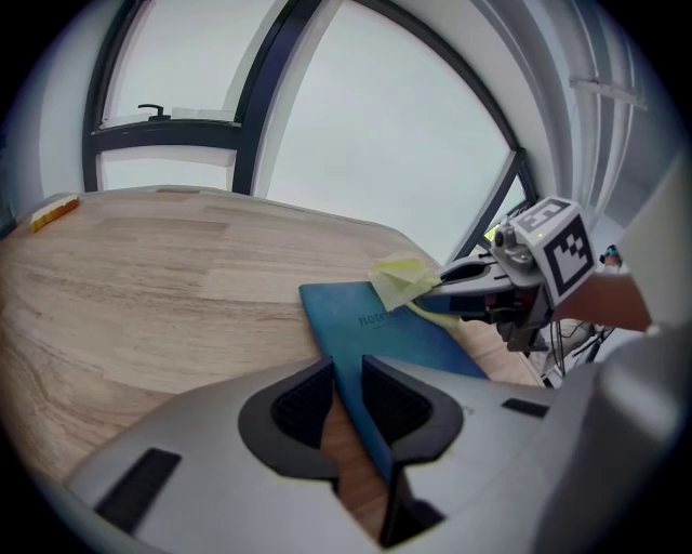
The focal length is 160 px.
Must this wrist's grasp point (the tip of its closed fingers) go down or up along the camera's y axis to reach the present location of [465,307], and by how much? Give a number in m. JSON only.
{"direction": "up", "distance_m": 0.021}

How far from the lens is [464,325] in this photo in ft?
0.724

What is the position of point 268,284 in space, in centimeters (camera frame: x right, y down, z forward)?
(-7.6, 0.8, 15.4)

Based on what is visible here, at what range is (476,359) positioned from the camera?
16.6cm

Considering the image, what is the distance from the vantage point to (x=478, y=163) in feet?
2.677

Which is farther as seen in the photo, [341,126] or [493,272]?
[341,126]

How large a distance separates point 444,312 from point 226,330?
20.3cm

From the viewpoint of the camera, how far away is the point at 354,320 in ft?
0.467

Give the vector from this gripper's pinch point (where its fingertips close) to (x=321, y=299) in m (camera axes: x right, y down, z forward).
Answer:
(-0.029, -0.032, 0.040)

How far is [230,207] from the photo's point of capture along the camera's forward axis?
0.264 metres

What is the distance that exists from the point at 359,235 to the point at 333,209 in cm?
53.4

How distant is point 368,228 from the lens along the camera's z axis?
44.2 cm

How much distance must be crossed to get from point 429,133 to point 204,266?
43.02 inches

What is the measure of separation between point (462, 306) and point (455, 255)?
1462 millimetres

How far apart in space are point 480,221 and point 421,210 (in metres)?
0.664

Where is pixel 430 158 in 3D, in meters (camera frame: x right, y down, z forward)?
(0.490, -0.669, 0.745)

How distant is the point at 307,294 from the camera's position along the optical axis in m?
0.149

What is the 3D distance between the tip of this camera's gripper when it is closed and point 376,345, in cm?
2.8

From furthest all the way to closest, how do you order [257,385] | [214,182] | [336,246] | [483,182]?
[483,182], [214,182], [336,246], [257,385]

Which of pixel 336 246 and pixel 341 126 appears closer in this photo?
pixel 336 246

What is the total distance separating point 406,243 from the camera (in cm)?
46.6

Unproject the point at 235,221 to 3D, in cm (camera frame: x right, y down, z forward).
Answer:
(-17.7, -8.9, 22.8)

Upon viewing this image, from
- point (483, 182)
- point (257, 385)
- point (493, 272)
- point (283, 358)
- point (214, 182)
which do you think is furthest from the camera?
point (483, 182)

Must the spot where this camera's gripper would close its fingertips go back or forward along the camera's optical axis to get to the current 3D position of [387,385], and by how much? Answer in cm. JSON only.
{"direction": "back", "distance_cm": 3.8}

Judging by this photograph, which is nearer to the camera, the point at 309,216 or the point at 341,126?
the point at 309,216

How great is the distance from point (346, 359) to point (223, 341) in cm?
8.9

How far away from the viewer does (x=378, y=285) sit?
0.181 metres
